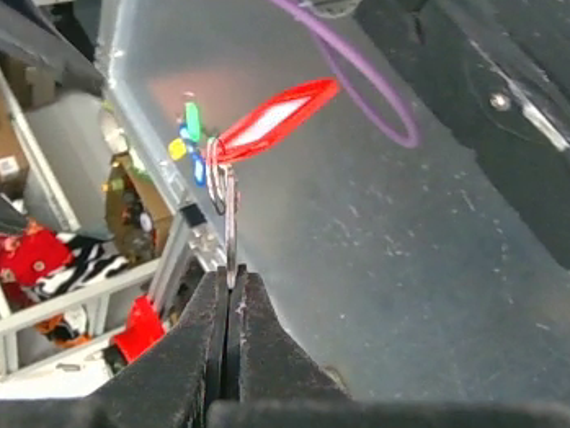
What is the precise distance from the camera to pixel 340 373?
2.209 ft

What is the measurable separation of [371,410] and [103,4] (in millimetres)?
916

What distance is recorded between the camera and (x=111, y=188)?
2242 mm

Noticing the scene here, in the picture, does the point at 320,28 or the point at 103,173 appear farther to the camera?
the point at 103,173

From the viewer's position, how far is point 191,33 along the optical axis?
2.294ft

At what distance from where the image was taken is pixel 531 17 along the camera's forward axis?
1.240 ft

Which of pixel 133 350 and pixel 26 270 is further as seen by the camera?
pixel 26 270

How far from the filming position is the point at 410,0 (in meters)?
0.439

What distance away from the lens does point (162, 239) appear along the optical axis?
2.152 meters

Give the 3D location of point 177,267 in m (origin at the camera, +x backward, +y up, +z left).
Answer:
(-0.890, -0.073, 0.150)

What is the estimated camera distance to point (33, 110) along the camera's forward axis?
8.966 feet

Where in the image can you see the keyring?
(268, 123)

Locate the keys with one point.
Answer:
(227,245)

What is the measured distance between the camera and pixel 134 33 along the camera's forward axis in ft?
2.677

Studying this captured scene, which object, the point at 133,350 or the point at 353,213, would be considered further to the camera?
the point at 133,350

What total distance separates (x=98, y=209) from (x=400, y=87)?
7.257 ft

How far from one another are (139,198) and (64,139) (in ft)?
2.393

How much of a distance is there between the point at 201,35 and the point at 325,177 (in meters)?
0.224

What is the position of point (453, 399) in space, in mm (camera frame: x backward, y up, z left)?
(-542, -154, -140)
